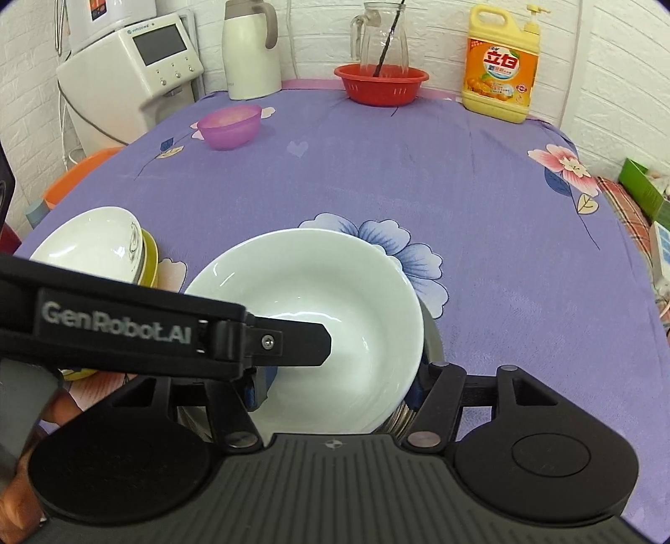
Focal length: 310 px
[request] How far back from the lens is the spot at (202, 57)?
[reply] ~0.675 meters
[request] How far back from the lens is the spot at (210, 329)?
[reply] ~0.068 meters
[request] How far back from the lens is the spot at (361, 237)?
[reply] ~0.273 meters
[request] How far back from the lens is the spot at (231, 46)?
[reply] ~0.527 meters
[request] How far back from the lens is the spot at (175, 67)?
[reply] ~0.598 meters
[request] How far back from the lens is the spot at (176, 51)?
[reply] ~0.586 meters
